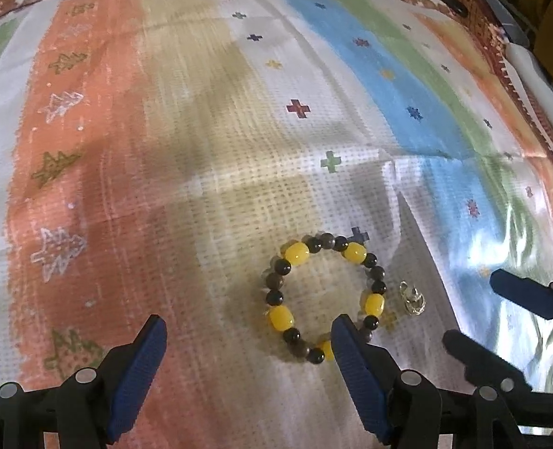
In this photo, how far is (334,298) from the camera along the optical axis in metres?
0.169

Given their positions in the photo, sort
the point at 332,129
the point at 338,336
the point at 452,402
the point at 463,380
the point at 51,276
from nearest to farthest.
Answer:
the point at 452,402
the point at 338,336
the point at 51,276
the point at 463,380
the point at 332,129

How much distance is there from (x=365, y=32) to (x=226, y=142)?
0.304 meters

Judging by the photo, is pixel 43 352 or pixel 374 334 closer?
pixel 43 352

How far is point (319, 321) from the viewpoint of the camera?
0.530ft

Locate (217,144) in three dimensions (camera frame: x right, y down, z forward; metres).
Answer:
(-0.039, -0.055, 0.189)

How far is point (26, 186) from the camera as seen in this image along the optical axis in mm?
147

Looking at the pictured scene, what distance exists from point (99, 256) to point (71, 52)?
23.0 centimetres

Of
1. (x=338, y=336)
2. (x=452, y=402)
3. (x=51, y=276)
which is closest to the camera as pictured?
(x=452, y=402)

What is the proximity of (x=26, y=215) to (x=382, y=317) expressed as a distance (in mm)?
245

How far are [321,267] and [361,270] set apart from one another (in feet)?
0.091

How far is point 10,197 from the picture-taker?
5.51 inches

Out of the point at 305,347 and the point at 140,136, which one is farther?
the point at 140,136

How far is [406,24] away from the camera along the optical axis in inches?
16.25

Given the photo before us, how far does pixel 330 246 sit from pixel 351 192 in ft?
0.152

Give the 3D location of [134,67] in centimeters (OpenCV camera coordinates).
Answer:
(-12.2, -14.4, 20.9)

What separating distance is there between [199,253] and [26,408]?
0.404ft

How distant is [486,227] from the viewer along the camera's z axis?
0.758ft

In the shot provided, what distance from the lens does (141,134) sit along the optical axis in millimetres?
183

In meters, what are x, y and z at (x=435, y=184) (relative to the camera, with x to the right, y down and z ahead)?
(0.138, -0.036, 0.223)

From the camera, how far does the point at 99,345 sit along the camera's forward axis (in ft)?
0.417

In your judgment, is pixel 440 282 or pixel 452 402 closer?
pixel 452 402

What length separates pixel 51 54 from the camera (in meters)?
0.196
